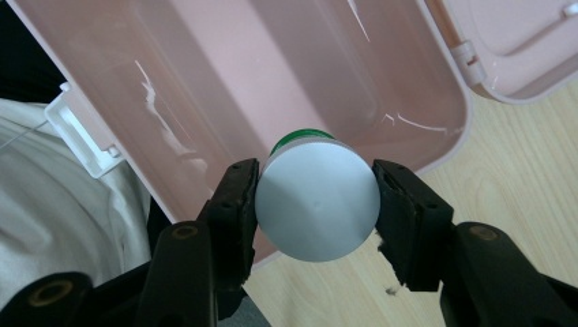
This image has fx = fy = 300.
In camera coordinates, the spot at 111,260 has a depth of 298 mm.
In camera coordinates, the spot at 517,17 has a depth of 163 mm.
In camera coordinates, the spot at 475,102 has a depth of 263 mm.
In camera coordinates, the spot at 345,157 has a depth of 87 mm.
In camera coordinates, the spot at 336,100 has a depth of 259 mm.
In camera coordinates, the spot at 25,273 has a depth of 226 mm.
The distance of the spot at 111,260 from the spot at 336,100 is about 273 mm.
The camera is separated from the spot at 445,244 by 71 mm.
